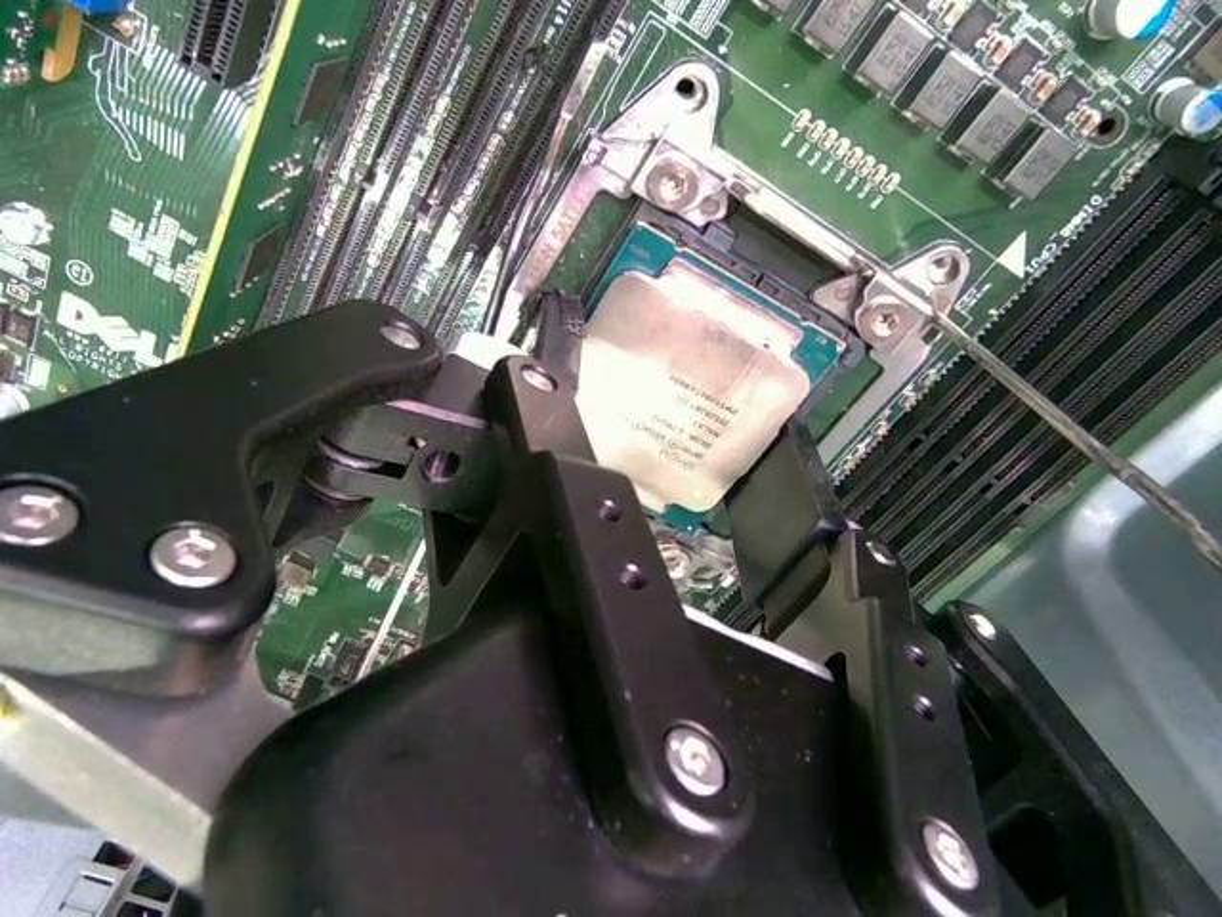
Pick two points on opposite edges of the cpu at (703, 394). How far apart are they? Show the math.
Physical size: about 4.4 cm
Endpoints: (585, 328), (775, 435)
Size in pixels = sqrt((775 - 585)^2 + (435 - 328)^2) = 218 px
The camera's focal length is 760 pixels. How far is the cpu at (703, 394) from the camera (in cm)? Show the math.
Distance from the camera = focal length * physical size / size in pixels = 760 * 4.4 / 218 = 15.3 cm
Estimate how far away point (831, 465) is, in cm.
16.2
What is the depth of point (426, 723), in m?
0.06
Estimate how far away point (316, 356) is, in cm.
9.5
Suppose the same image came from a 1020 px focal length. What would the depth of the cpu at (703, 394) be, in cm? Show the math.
Distance from the camera = focal length * physical size / size in pixels = 1020 * 4.4 / 218 = 20.6 cm
